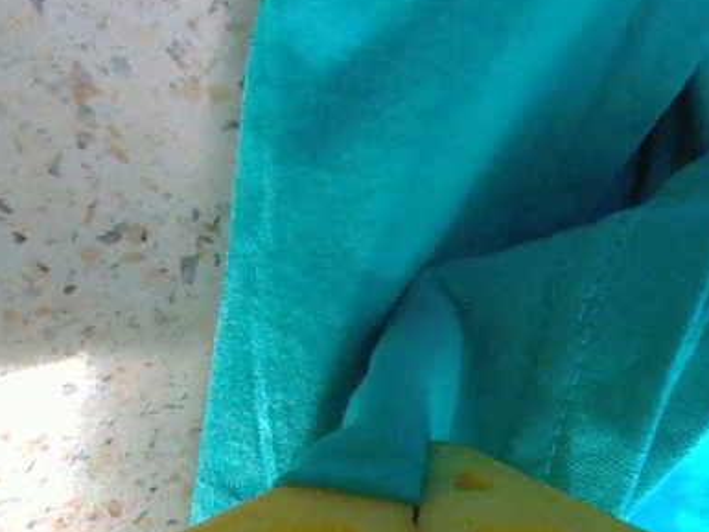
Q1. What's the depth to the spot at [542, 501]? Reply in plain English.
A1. 7.4 cm or so.

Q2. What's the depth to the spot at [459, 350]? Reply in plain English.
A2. 11.3 cm or so.

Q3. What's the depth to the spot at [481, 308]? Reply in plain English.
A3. 11.6 cm or so.

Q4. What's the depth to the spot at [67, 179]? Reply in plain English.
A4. 8.8 cm or so.

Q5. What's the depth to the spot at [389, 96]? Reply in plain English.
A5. 10.3 cm or so.

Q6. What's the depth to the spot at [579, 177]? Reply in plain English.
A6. 13.4 cm or so.

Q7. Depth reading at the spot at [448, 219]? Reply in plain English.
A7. Around 11.7 cm.

